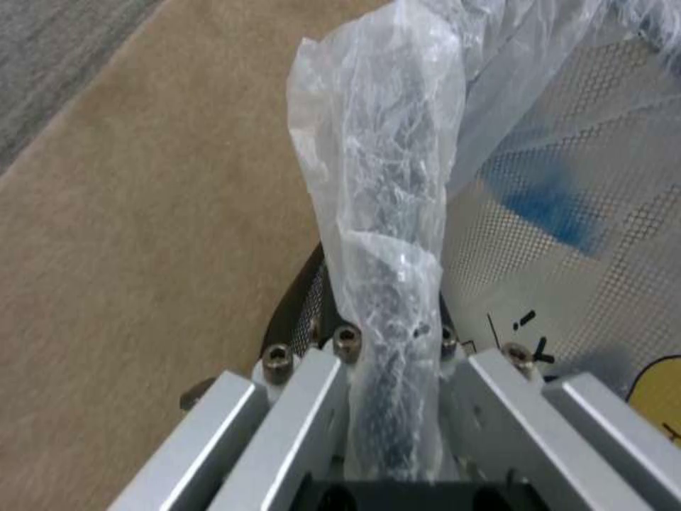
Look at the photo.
> Length of the straight line joining the surface at 133,211 and the surface at 123,141?
Options: 0.05 m | 0.07 m
0.07 m
> Could you estimate how much farther the surface at 98,245 is from the camera than the surface at 628,319?
Options: 0.16 m | 0.11 m | 0.07 m
0.16 m
> Compute the depth of the surface at 266,472 in camera coordinates.
Options: 0.10 m | 0.06 m
0.06 m
> Tell me the distance from the camera to the surface at 626,451.
Options: 0.04 m | 0.07 m
0.07 m
> Which is closest to the camera between the surface at 665,124 and the surface at 133,211?
Options: the surface at 133,211 | the surface at 665,124
the surface at 665,124
> Where along the depth axis is the surface at 123,141, counting from the camera?
Options: 0.40 m | 0.19 m | 0.09 m | 0.04 m
0.40 m
> Measure how far the surface at 628,319 and the surface at 98,245 are from each other.
Options: 0.67 m | 0.30 m | 0.45 m
0.45 m
> Next, the distance between the surface at 266,472 and the surface at 665,124.
Options: 0.20 m | 0.29 m
0.20 m
